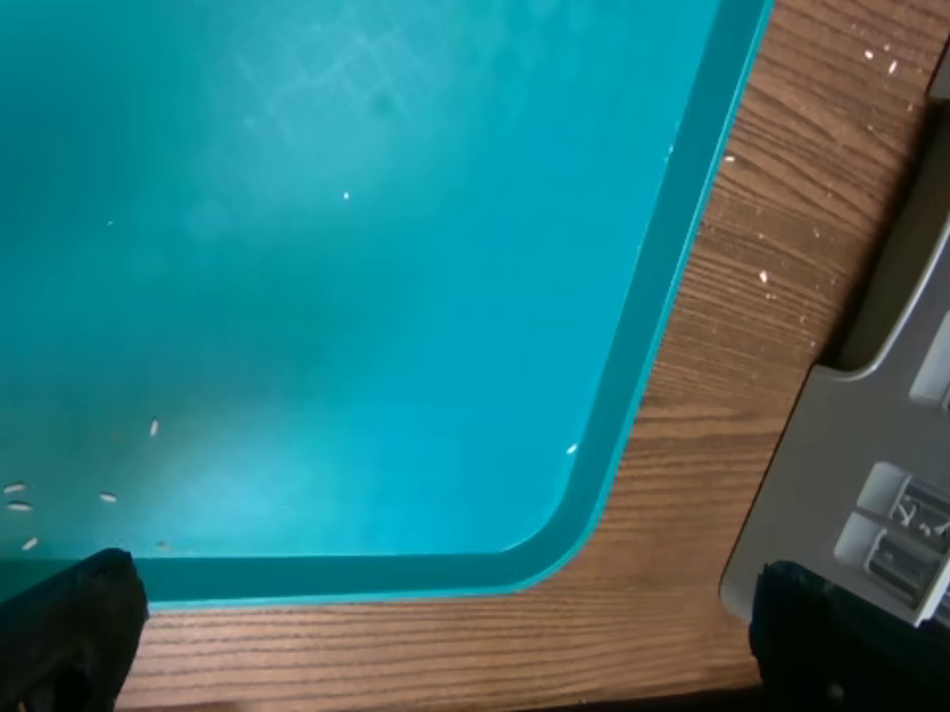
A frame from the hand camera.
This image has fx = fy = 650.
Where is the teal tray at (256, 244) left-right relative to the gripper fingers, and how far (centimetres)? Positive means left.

7.0

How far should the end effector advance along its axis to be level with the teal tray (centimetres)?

15.9

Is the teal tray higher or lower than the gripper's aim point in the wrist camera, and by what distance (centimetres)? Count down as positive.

-0.6

